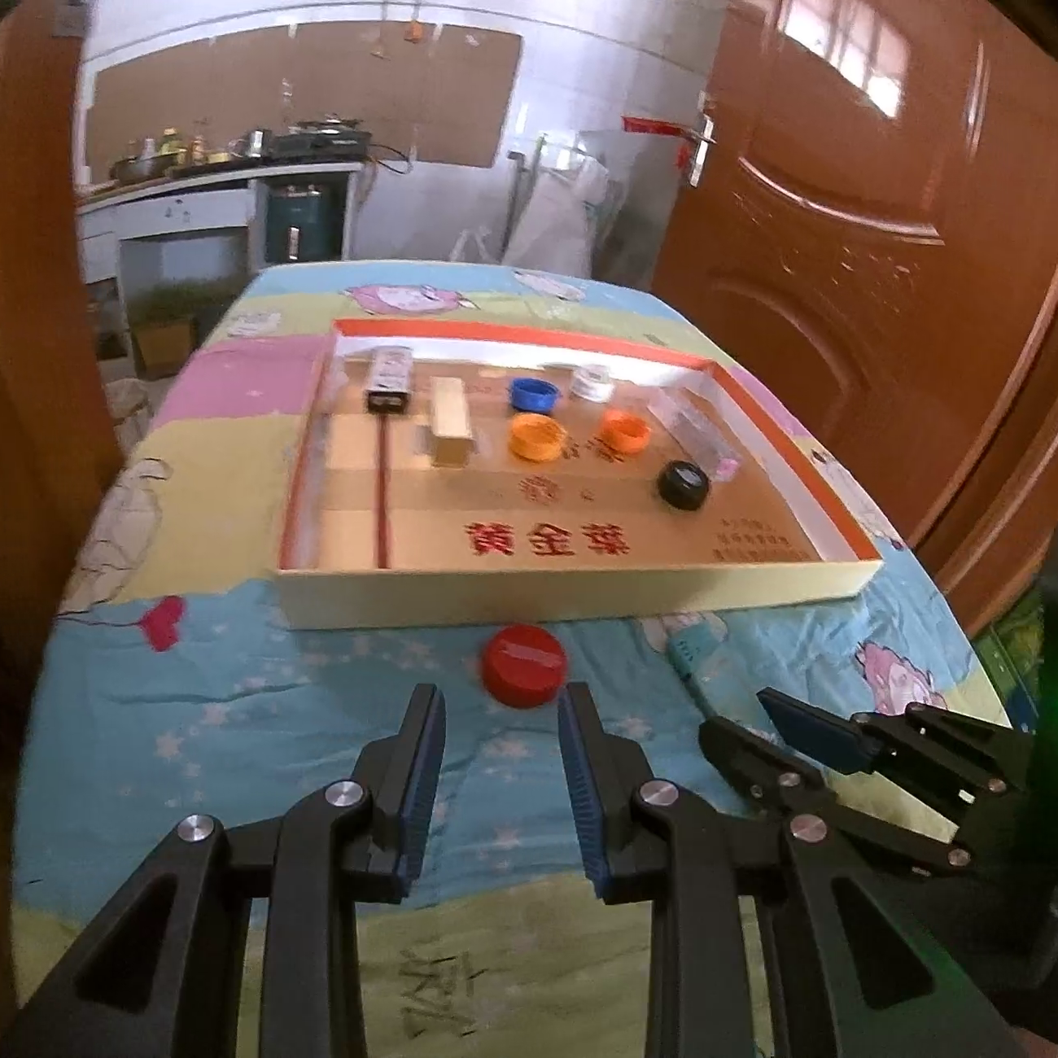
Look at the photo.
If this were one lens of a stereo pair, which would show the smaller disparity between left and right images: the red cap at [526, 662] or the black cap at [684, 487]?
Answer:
The black cap.
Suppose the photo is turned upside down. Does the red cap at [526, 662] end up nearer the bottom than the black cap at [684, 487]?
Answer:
No.
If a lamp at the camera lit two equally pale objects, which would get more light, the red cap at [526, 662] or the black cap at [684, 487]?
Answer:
The red cap.
